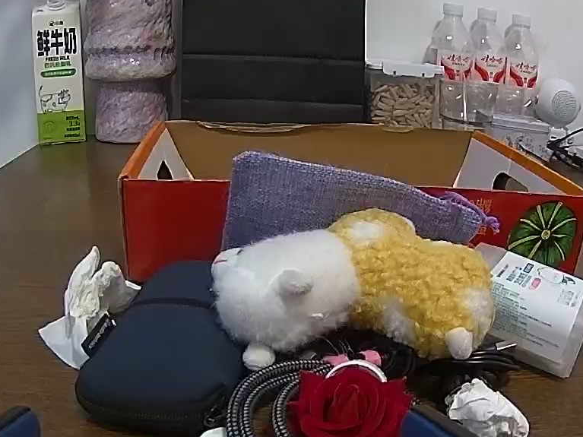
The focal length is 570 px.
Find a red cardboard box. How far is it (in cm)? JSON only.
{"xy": [194, 220], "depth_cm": 34.6}
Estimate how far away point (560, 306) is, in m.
0.258
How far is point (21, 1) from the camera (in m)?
0.820
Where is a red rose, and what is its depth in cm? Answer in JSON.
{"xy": [346, 419], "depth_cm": 20.5}
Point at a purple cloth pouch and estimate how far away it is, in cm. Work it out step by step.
Location: (278, 196)
Edges: (228, 200), (458, 195)
Size in the image = √((458 - 228)² + (200 - 195)²) = 230 px
Physical size ≈ 12.7 cm
Distance from the camera = focal length × physical size / size in the image = 570 × 12.7 / 230 = 31.5 cm
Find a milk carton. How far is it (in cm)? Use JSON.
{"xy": [55, 17], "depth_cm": 74.4}
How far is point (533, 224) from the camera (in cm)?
34.7
